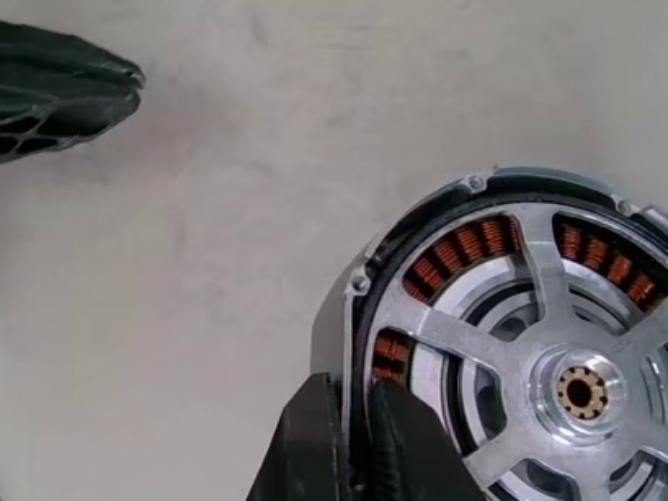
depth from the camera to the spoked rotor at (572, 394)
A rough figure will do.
4 inches.
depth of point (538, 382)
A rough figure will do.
4 inches.
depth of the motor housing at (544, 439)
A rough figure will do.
4 inches.
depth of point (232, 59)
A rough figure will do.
9 inches.
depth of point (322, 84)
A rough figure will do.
9 inches.
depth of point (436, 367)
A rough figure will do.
4 inches.
